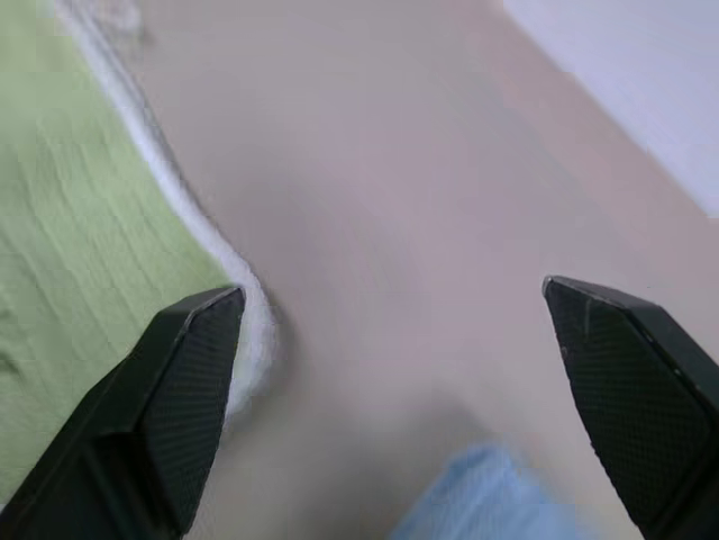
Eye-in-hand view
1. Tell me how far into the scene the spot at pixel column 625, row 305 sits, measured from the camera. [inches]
3.0 inches
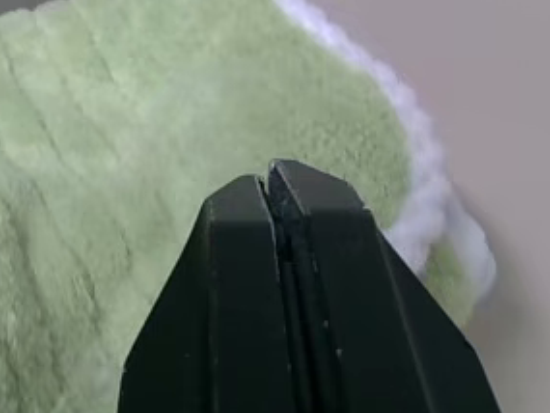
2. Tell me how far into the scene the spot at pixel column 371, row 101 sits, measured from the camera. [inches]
7.0 inches
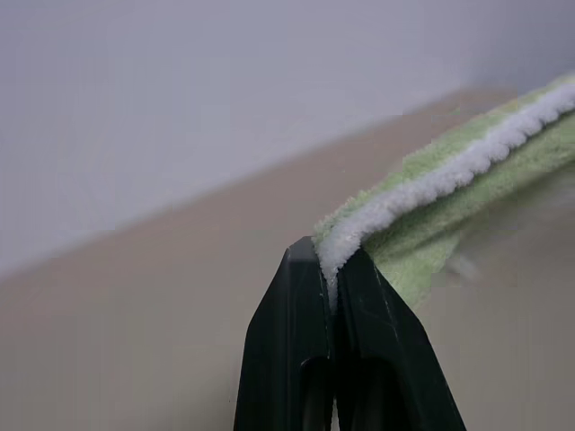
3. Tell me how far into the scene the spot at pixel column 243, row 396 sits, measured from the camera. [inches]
2.2 inches
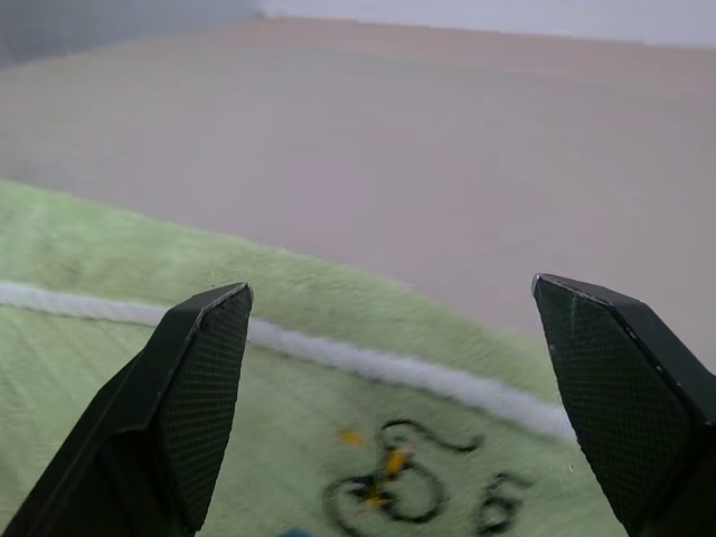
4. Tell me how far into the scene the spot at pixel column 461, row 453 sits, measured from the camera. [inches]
5.4 inches
